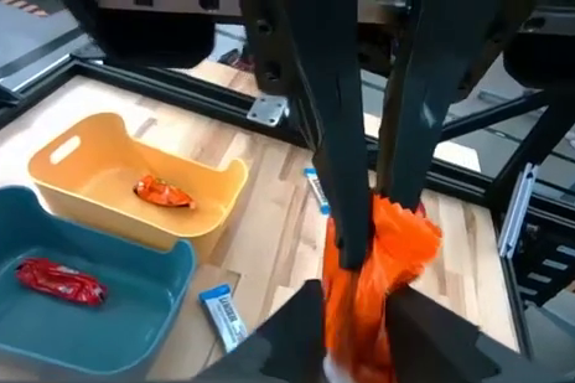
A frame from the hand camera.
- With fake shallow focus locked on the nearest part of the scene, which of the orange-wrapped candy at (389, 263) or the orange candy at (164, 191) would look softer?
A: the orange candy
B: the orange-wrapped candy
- A
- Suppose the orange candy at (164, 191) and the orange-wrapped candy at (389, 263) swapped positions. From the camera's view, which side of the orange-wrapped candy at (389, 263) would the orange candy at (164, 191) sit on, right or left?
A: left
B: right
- B
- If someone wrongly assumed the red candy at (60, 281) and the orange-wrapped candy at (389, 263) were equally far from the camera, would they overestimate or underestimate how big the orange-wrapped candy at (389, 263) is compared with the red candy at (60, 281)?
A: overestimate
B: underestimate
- A
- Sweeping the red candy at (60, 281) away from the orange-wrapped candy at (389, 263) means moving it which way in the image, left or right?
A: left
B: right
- A
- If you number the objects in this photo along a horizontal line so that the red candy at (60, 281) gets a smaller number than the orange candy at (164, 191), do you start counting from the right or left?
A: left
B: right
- A
